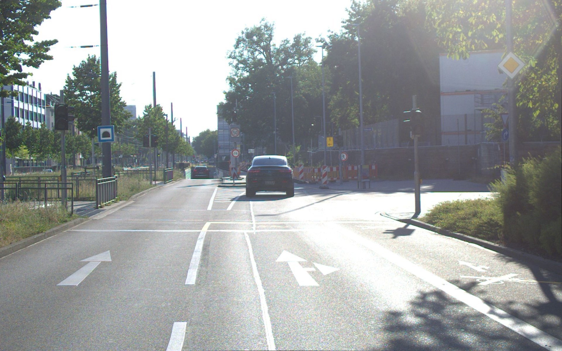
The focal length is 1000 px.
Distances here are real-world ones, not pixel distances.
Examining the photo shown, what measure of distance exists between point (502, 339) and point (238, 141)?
63.0 metres

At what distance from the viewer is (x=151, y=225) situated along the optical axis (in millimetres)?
24005

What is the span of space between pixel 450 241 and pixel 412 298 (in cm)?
770

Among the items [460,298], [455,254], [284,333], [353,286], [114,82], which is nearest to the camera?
[284,333]

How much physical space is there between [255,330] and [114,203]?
2548 cm

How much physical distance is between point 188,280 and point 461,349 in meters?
5.40

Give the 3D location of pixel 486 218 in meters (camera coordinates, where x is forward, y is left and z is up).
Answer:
(20.37, -4.22, -0.95)

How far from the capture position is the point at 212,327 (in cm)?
926

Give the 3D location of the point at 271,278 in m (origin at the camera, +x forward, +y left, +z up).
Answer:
(13.33, 0.11, -1.40)

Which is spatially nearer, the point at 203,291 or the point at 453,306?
the point at 453,306

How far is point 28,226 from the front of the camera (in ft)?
64.2

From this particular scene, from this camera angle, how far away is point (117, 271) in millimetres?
13909

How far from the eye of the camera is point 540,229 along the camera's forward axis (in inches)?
639

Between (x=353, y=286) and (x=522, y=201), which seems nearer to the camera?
(x=353, y=286)

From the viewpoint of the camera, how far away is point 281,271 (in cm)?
1415

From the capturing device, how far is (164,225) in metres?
24.1

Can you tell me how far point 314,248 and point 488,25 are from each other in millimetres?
8142

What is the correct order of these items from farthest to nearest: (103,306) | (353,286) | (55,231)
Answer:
1. (55,231)
2. (353,286)
3. (103,306)

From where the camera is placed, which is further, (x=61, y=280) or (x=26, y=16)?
(x=26, y=16)

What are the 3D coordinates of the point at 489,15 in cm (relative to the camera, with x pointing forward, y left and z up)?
(2347, -492, 364)

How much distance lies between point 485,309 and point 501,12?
14310 millimetres

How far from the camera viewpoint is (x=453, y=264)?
49.3 ft

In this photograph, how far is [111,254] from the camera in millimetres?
16360
